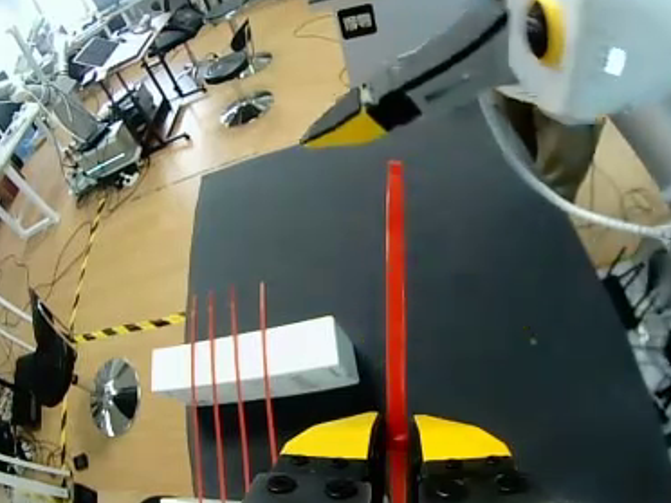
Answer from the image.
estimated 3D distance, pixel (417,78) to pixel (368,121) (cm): 4
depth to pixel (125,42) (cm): 195
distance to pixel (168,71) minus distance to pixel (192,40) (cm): -108
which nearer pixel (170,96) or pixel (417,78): pixel (417,78)
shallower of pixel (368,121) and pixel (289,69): pixel (368,121)
